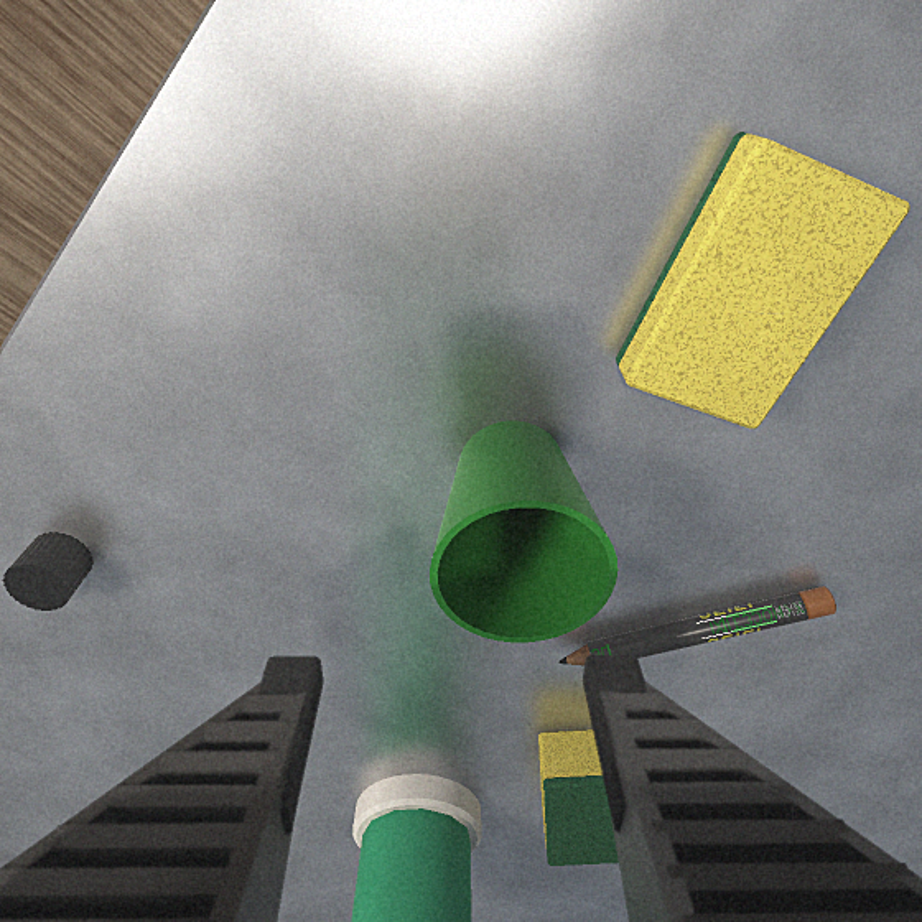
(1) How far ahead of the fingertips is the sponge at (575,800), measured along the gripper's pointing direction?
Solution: About 0.16 meters.
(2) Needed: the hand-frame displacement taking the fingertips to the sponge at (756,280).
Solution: Right 0.11 meters, then up 0.02 meters, then forward 0.16 meters.
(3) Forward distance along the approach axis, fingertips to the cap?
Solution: About 0.17 meters.
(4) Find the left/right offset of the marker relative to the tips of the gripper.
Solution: Right 0.14 meters.
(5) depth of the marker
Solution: About 0.35 meters.
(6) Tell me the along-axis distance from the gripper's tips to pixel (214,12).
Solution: About 0.19 meters.
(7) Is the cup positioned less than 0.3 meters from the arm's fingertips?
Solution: Yes.
